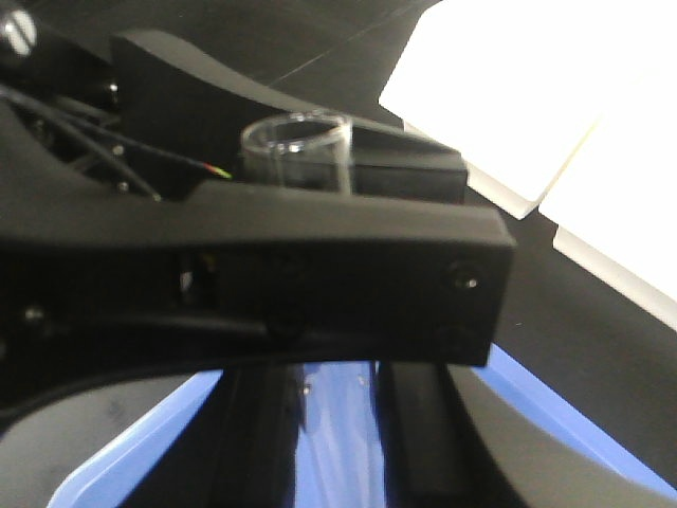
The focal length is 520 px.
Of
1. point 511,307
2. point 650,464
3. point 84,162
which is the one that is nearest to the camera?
point 84,162

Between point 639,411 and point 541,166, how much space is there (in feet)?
0.548

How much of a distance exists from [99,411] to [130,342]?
0.324 metres

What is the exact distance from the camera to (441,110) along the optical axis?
0.454 meters

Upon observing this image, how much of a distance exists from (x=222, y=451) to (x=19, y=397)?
0.100 feet

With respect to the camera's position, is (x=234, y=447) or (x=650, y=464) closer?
(x=234, y=447)

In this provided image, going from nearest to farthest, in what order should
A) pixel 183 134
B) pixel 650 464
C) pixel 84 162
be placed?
pixel 84 162 → pixel 183 134 → pixel 650 464

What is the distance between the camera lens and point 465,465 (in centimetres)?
7.8

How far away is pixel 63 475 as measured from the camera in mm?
332

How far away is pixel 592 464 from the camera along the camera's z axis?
0.069m

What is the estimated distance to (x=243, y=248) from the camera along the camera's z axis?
0.074 meters

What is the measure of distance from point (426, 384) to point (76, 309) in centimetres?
5.7

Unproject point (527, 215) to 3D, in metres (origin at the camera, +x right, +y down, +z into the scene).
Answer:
(0.153, -0.020, 0.432)

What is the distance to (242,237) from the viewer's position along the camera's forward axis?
74 mm

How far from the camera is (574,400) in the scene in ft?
1.112

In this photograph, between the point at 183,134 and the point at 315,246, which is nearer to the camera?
the point at 315,246

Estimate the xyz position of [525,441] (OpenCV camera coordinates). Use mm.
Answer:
(26, 28, 74)

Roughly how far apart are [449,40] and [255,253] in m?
0.415

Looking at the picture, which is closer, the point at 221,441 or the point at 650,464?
the point at 221,441

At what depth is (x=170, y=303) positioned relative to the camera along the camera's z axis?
76 millimetres

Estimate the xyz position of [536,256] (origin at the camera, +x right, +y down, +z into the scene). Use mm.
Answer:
(153, 13, 410)

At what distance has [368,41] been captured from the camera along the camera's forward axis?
60.3 cm
